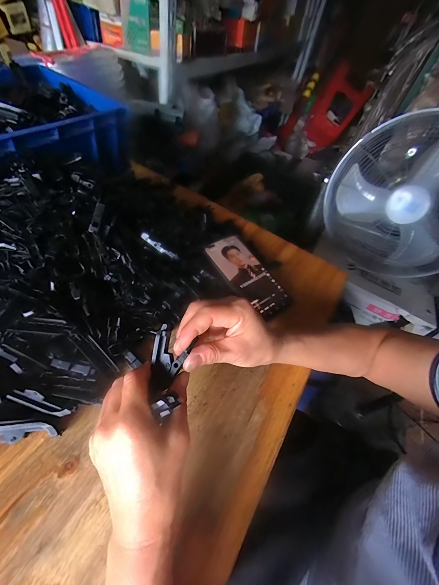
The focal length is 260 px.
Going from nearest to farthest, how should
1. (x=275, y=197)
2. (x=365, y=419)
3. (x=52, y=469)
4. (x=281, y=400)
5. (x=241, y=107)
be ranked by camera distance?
(x=52, y=469) → (x=281, y=400) → (x=365, y=419) → (x=275, y=197) → (x=241, y=107)

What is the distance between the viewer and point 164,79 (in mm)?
989

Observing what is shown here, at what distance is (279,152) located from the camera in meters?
2.182

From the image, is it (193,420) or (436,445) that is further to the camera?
(193,420)

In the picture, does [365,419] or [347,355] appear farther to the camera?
[365,419]

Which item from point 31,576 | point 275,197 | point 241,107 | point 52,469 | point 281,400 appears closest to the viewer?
point 31,576

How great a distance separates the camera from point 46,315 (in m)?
0.280

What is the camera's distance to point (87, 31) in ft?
3.571

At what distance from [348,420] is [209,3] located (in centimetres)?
184.5

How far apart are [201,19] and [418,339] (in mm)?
1444

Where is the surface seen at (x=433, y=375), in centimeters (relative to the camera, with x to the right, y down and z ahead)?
(21.4, 8.3, 25.7)

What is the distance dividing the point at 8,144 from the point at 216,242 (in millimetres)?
337

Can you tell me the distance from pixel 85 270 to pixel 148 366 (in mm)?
161

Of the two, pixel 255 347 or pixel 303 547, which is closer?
pixel 255 347

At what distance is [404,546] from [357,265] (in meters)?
0.807

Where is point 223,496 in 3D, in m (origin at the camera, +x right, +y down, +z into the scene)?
(0.004, 0.204, 0.257)

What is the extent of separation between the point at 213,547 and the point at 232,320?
204 millimetres

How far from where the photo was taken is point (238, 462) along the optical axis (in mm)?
275

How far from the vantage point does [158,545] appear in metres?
0.173

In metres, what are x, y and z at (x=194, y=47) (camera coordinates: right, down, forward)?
(-0.105, -1.043, 1.093)

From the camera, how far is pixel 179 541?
22.8 centimetres

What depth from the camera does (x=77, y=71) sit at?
92.5 cm

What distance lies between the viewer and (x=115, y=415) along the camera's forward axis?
0.188m
